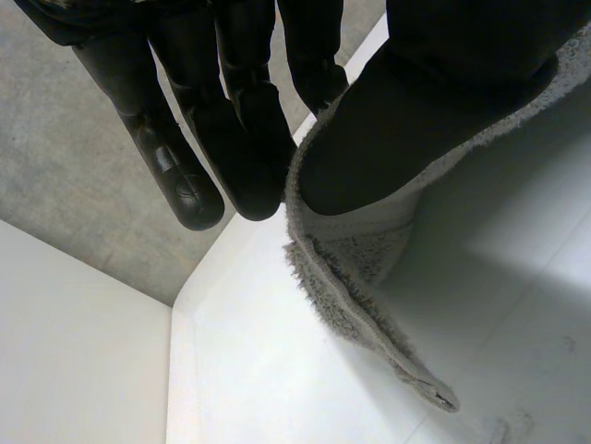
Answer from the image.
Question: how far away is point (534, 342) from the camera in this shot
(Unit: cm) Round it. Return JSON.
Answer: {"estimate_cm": 15}

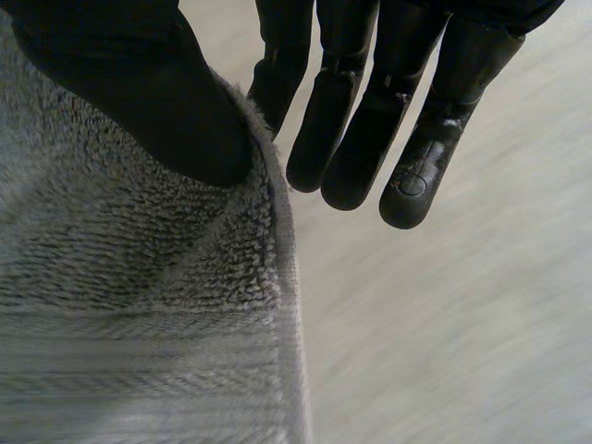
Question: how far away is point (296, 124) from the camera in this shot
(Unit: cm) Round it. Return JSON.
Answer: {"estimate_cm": 60}

